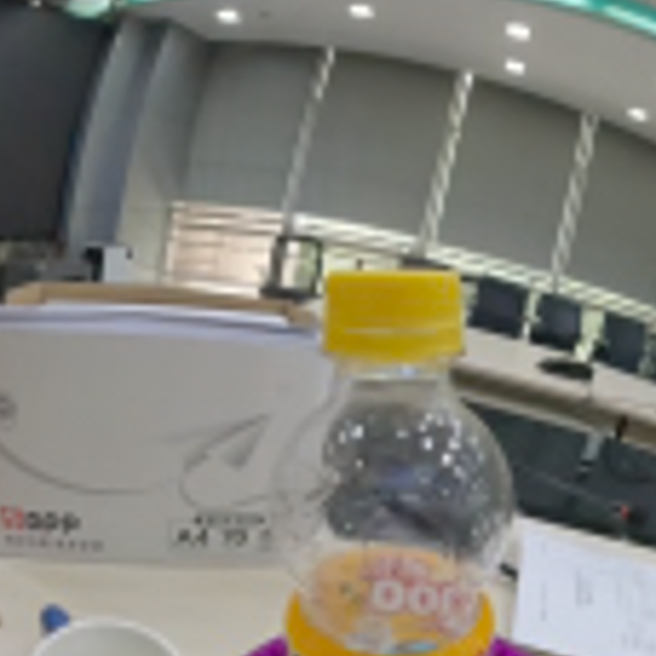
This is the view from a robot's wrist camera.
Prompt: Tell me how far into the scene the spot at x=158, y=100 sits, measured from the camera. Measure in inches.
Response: ~166.6 in

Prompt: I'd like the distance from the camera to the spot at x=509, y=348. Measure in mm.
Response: ~2048 mm

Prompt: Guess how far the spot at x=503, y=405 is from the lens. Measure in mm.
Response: ~1554 mm

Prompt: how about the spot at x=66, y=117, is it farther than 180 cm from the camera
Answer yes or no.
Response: yes

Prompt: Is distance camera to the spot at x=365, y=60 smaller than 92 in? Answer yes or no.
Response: no

